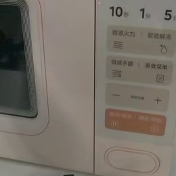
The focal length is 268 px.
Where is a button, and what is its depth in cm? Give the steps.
Location: (132, 160)
Edges: (104, 156), (159, 164)
Size in pixels = √((159 - 104)² + (164 - 156)²) = 56 px
Real size ≈ 5.8 cm
Depth = focal length · real size / size in pixels = 268 · 5.8 / 56 = 27.8 cm
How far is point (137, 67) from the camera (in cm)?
23.8
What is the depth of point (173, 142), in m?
0.262
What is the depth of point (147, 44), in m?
0.228
